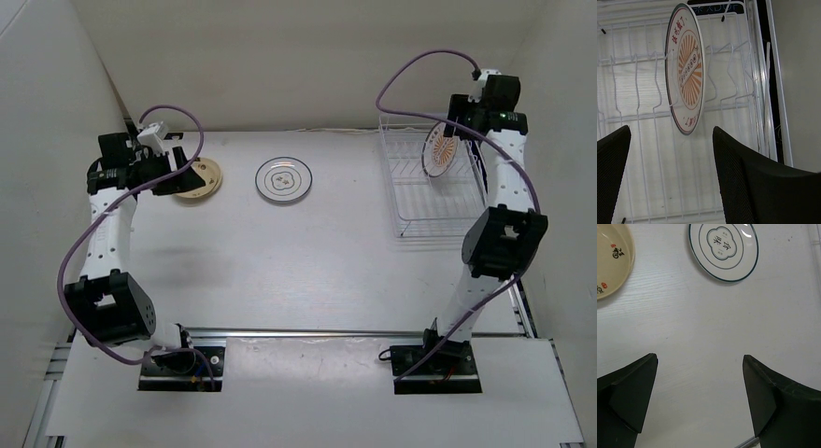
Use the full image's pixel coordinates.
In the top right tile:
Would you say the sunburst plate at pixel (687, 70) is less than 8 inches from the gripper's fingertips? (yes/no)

yes

